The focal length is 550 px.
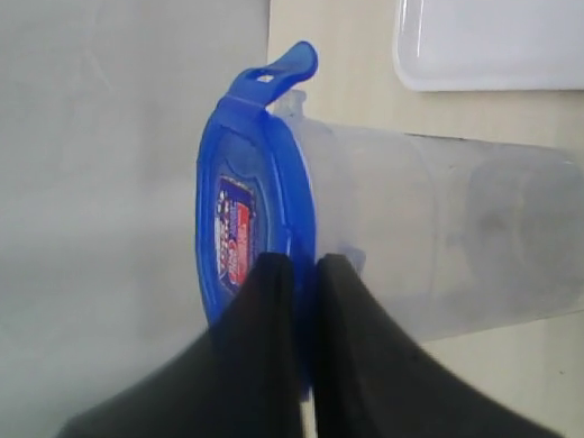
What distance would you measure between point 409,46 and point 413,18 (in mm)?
18

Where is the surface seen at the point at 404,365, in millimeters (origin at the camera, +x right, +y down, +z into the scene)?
(15, 19, 75)

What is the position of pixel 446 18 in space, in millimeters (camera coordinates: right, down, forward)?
(93, -120, 323)

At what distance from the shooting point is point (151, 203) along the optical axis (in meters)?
0.553

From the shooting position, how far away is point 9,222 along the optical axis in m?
0.505

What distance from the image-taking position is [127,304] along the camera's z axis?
56.3cm

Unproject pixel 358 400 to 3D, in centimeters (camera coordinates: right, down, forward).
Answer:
(0.8, 2.1, 6.5)

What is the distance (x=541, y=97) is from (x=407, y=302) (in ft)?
0.545

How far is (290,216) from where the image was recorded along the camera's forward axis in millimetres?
115

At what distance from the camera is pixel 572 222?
198mm

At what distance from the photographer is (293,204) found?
0.381ft

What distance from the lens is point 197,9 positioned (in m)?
0.535

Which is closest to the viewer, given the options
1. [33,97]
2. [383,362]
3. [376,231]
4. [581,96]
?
[383,362]

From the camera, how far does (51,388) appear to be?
0.548 meters

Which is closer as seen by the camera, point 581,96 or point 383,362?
point 383,362

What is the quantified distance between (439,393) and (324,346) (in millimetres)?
24

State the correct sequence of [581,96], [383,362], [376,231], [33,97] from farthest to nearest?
1. [33,97]
2. [581,96]
3. [376,231]
4. [383,362]

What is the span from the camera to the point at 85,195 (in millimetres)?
527

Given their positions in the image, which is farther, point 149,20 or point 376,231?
point 149,20

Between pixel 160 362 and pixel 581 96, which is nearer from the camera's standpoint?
pixel 581 96

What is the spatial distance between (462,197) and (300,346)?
0.081 m

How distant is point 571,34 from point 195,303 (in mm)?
448

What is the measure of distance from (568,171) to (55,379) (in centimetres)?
50.2
